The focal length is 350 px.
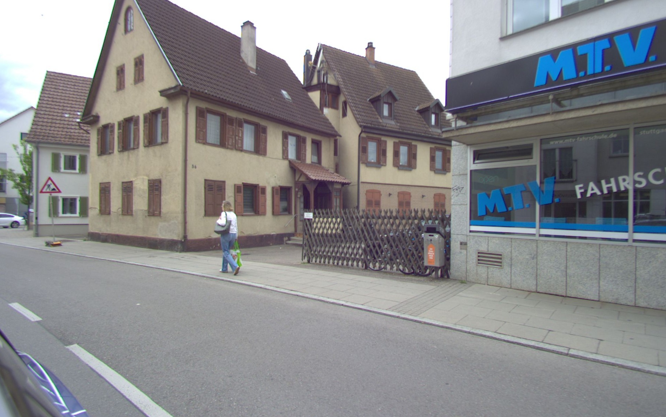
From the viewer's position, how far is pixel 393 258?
28.1 ft

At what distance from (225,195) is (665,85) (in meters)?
13.1

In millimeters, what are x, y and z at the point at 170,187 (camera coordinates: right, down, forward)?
(-6116, -751, 13049)

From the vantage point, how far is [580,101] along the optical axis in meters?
5.87

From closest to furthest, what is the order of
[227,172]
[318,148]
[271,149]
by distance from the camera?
[227,172], [271,149], [318,148]

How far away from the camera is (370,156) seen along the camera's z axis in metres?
20.4

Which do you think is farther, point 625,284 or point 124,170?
point 124,170

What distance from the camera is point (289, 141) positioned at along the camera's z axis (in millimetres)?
18017

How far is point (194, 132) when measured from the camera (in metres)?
13.2

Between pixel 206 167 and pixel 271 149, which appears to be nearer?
pixel 206 167

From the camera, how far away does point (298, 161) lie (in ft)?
59.2

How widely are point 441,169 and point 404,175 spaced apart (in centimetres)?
328

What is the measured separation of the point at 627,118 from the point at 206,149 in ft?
41.2

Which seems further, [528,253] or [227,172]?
[227,172]

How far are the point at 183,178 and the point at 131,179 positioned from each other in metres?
3.55

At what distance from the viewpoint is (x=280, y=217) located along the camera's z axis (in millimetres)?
16969

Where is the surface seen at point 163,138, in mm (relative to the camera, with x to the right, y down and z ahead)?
(-6472, -2607, 13288)

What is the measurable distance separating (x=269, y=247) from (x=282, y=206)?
228cm

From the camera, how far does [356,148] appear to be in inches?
784

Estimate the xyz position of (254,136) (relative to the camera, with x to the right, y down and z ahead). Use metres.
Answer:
(-3.66, -3.21, 16.13)

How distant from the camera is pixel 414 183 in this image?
71.1ft

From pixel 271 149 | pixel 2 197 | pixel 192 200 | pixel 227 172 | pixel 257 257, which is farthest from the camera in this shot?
pixel 2 197

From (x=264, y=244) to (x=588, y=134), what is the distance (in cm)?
1293
